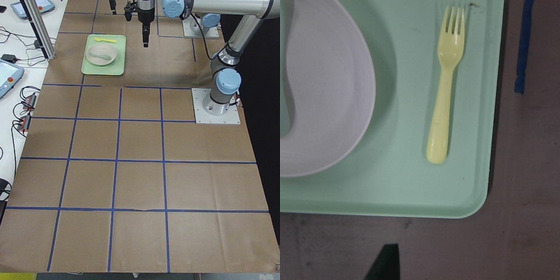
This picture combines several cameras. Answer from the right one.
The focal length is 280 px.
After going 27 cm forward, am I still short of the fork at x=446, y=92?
No
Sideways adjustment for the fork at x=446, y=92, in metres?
It's 0.030 m to the left.
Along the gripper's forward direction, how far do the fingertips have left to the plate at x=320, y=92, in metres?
Still 0.139 m.
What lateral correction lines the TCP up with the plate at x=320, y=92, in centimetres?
It's 15.9 cm to the left.
